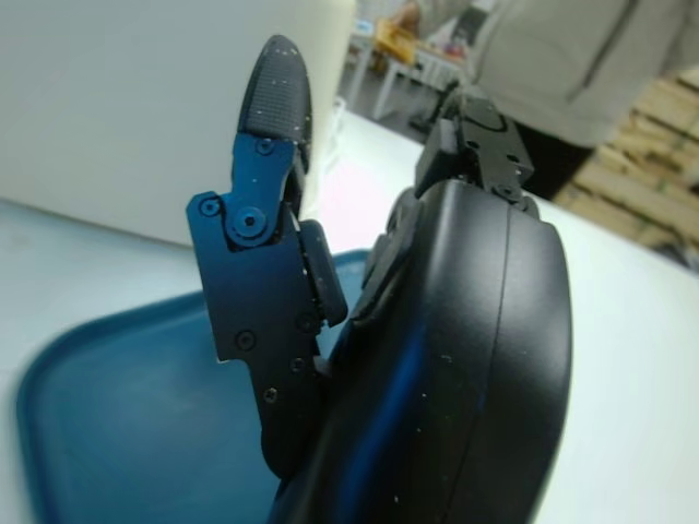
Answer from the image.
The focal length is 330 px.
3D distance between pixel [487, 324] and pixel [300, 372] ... 39 millimetres
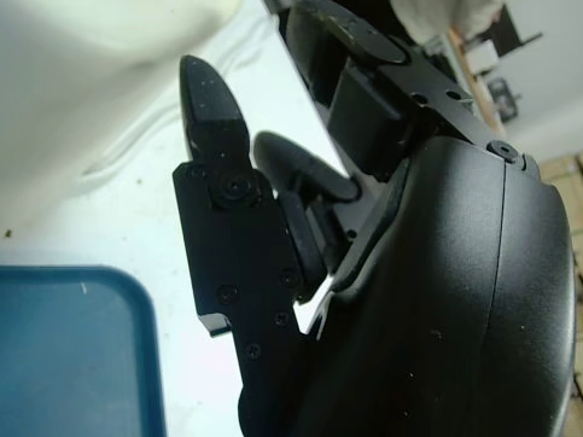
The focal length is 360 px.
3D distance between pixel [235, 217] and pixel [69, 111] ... 77 millimetres
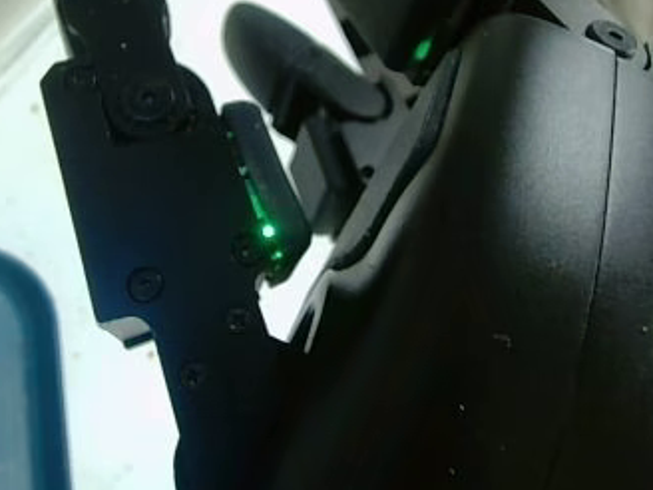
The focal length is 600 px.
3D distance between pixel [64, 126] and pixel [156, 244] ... 20 millimetres
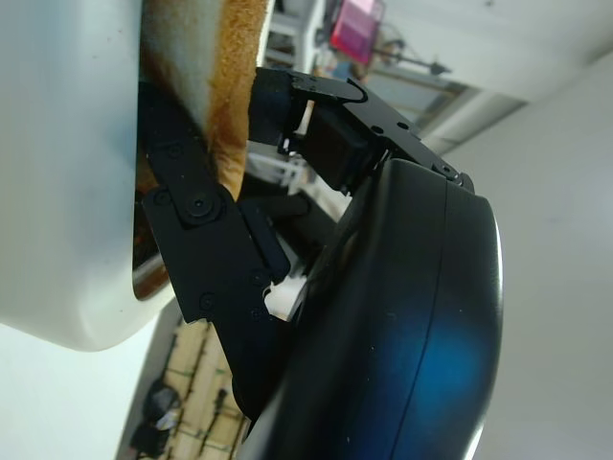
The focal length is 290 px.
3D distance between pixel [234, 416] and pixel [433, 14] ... 4822 millimetres
